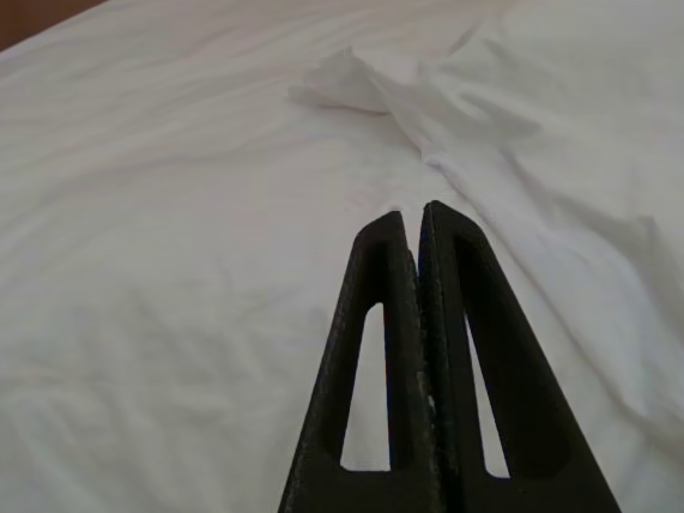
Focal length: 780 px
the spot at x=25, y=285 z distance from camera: 581 mm
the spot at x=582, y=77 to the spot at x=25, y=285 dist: 454 mm
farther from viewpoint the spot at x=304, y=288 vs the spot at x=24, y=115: The spot at x=24, y=115
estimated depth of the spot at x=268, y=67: 957 mm
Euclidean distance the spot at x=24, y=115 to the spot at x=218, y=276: 458 mm
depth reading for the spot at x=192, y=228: 596 mm
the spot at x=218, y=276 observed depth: 560 mm
